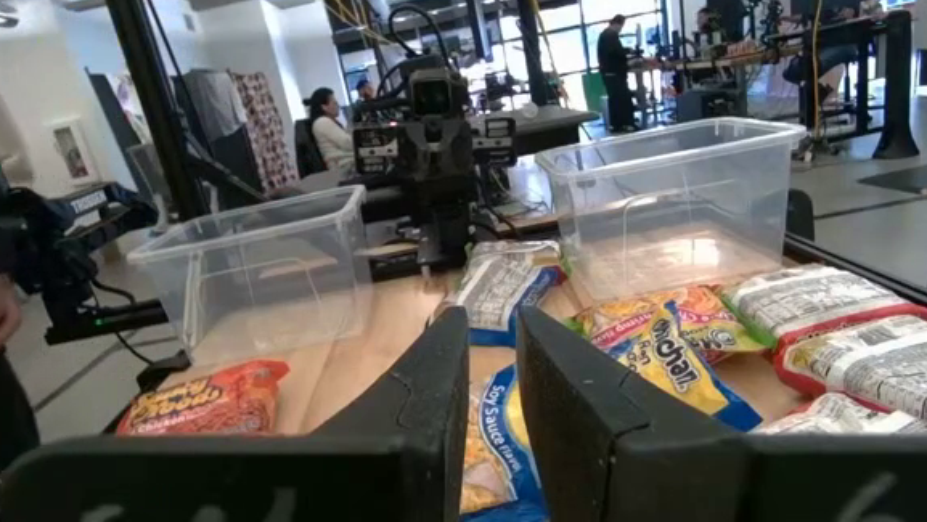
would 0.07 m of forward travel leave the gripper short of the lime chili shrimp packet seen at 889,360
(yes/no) yes
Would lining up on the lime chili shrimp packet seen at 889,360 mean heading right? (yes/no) yes
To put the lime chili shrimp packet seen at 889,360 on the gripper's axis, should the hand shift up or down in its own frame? down
